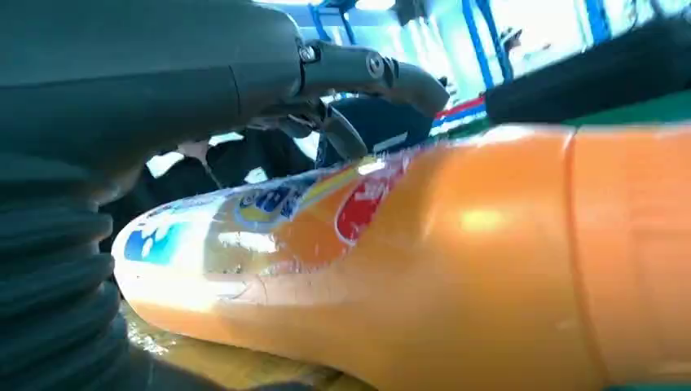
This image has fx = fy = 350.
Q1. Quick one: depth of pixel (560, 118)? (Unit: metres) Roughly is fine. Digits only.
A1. 0.51

